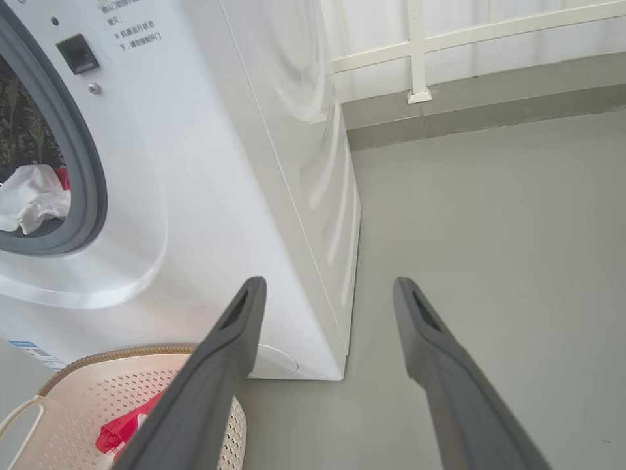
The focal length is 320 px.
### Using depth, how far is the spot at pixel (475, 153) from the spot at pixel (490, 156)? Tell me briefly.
~41 millimetres

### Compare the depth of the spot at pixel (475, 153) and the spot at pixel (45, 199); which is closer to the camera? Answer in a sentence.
The spot at pixel (45, 199) is closer.

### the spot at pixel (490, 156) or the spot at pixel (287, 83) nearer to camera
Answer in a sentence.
The spot at pixel (287, 83) is closest.

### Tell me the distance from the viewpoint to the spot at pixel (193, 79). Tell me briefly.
About 206 millimetres from the camera.

